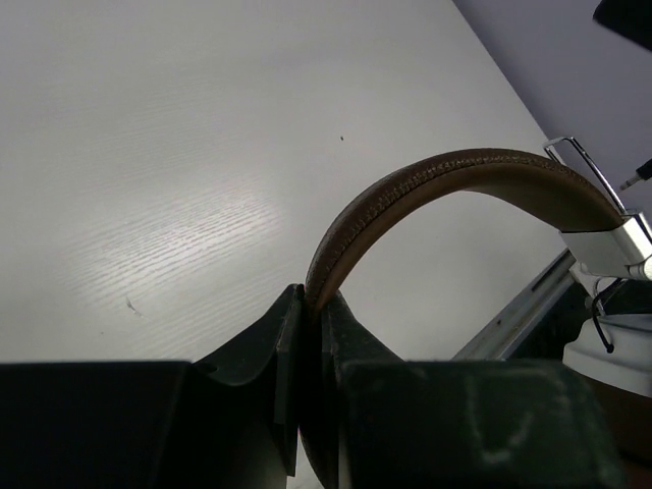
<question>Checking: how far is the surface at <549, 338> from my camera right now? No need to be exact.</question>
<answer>19 inches.</answer>
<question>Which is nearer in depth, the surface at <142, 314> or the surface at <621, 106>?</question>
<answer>The surface at <142, 314>.</answer>
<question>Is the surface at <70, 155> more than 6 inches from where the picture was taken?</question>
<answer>Yes.</answer>
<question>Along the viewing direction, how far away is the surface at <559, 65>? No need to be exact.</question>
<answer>25 inches.</answer>
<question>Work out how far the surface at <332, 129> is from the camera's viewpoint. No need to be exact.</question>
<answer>17 inches.</answer>
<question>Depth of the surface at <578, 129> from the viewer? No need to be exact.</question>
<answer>25 inches.</answer>
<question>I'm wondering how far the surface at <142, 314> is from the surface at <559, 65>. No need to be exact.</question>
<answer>27 inches.</answer>
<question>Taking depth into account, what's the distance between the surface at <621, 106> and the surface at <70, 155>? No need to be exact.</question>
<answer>28 inches.</answer>
